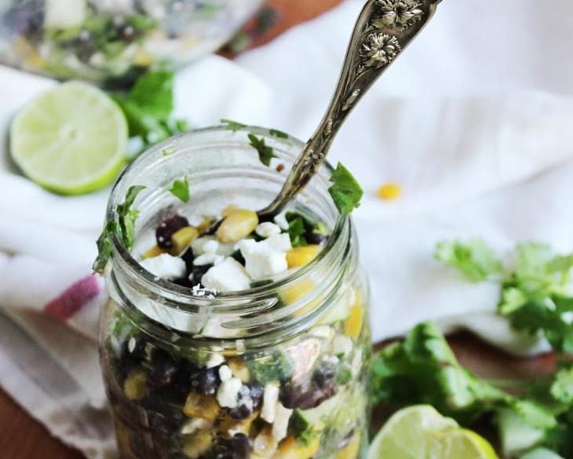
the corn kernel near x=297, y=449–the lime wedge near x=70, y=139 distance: 18.4 cm
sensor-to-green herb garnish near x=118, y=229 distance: 35.9 cm
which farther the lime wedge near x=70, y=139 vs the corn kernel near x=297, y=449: the lime wedge
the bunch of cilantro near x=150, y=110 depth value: 51.2 cm
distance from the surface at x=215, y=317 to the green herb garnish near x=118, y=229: 3.8 cm
